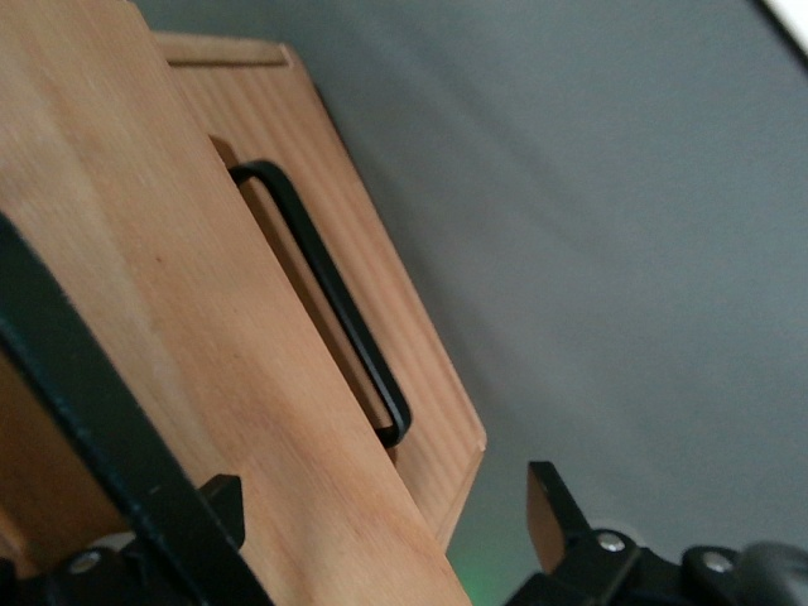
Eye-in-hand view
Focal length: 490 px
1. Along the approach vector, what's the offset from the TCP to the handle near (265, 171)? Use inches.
Roughly 3.7 inches ahead of the tips.
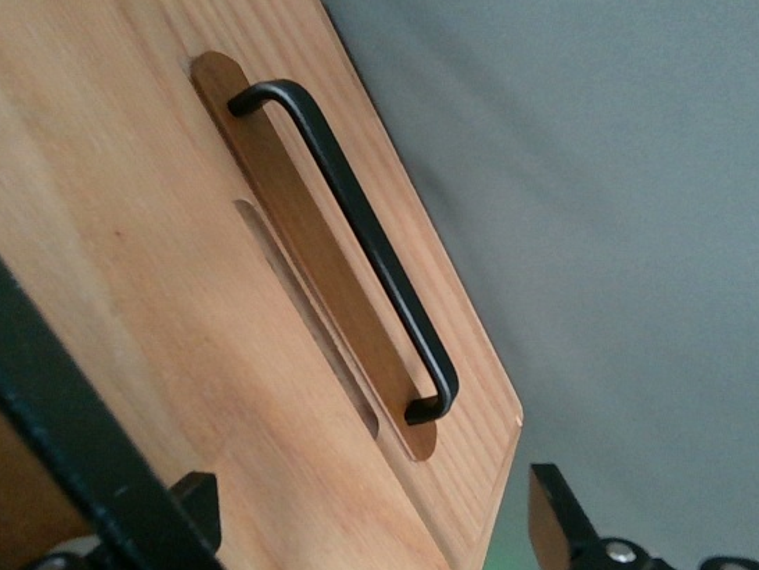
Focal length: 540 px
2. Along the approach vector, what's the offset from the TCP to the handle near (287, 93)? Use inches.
Roughly 2.6 inches ahead of the tips.
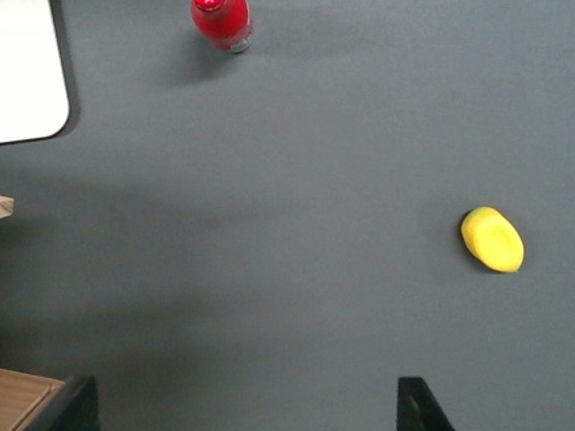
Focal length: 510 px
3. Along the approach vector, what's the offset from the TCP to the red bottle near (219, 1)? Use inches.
Roughly 10.5 inches ahead of the tips.
